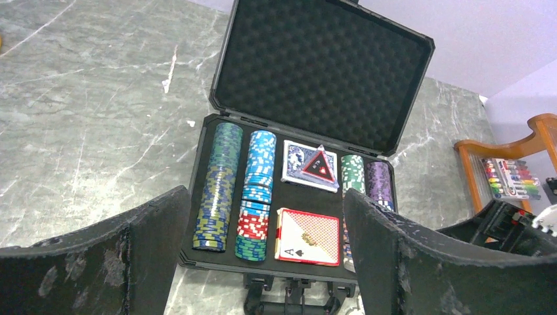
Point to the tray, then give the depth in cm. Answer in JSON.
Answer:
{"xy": [266, 193], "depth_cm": 37.4}

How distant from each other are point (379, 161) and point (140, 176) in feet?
1.25

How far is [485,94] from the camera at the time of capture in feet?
2.71

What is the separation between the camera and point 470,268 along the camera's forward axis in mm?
52

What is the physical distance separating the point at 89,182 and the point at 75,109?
11.1 centimetres

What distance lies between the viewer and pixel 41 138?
36.3 centimetres

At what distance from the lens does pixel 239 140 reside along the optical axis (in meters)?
0.40

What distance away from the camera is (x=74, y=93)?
0.40 m

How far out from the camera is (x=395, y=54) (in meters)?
0.47

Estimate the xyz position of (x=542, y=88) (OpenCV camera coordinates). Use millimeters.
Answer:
(678, -180, 718)

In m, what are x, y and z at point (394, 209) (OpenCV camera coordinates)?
(0.193, 0.083, 0.467)

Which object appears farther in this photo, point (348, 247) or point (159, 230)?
point (348, 247)

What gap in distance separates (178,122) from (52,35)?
0.23 meters

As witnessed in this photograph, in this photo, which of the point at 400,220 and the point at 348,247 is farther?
the point at 348,247

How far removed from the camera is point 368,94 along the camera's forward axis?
0.48 m

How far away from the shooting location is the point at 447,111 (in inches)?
28.63

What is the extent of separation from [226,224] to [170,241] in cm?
23.0

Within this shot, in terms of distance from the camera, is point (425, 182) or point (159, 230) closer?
point (159, 230)
